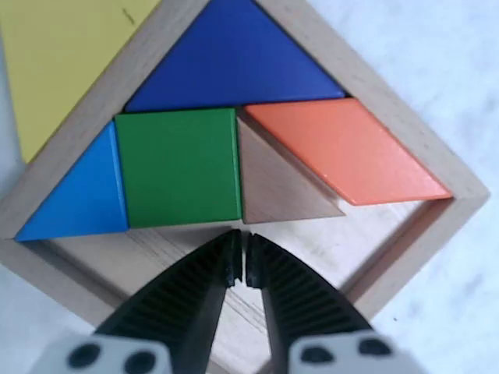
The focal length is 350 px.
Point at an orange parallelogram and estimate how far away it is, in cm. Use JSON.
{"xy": [343, 152], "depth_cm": 11.4}
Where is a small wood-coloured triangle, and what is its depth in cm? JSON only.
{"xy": [277, 182], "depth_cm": 11.3}
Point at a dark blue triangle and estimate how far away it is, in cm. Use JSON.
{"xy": [235, 58], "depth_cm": 10.5}
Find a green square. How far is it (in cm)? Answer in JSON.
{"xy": [178, 168], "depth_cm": 10.9}
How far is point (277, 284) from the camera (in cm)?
9.8
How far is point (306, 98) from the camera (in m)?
0.11
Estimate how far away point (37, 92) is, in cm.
10.3
